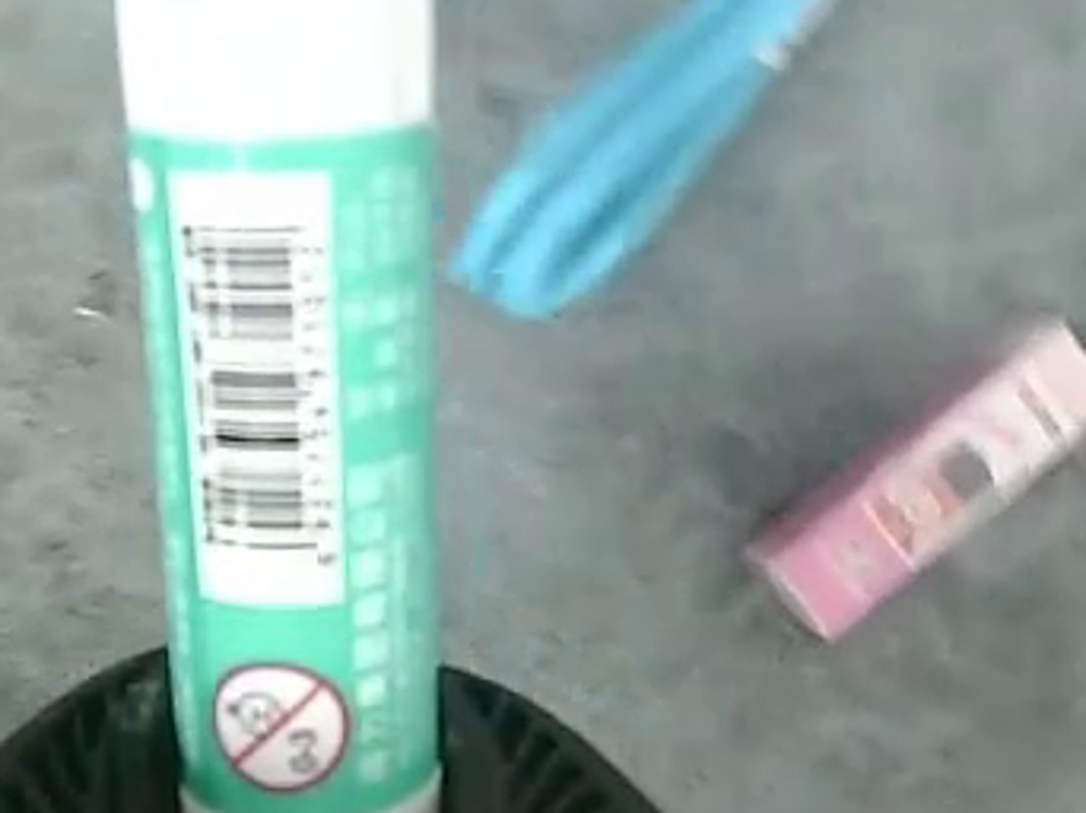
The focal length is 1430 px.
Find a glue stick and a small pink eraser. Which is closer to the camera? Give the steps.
Glue stick: at (274, 30), depth ~ 8.6 cm
Small pink eraser: at (944, 474), depth ~ 22.6 cm
Comparison: 8.6 < 22.6
Closer to the camera: glue stick
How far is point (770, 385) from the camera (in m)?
0.235
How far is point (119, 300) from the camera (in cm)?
22.0
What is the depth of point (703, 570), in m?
0.242
